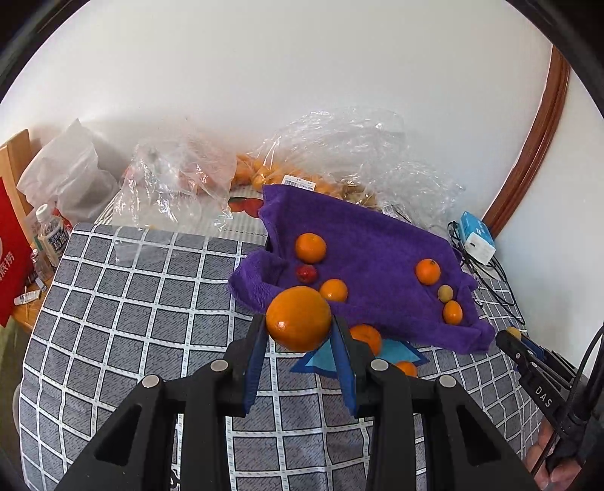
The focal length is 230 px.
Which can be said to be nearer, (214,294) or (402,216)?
(214,294)

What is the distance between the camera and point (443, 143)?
41.0 cm

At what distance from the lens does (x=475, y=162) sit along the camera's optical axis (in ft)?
1.425

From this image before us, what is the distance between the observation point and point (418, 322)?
0.769 ft

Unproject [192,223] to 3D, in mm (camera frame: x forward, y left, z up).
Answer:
(274, 136, 50)

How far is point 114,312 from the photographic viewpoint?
18.3cm

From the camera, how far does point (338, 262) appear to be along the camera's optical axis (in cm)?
31.2

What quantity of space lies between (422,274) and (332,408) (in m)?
0.237

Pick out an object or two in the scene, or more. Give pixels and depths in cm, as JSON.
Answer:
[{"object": "round orange", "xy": [298, 318], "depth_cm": 10.5}]

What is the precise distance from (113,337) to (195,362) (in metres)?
0.092

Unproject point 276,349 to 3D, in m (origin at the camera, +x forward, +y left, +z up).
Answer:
(0.214, 0.021, -0.085)

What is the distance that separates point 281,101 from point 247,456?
50.7 centimetres

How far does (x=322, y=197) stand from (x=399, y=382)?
0.325 meters

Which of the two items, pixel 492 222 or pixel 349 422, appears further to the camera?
pixel 492 222

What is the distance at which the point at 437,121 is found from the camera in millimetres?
373

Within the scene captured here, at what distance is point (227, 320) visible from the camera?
0.214 meters

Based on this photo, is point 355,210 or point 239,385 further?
point 355,210

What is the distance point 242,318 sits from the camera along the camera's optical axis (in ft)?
0.741
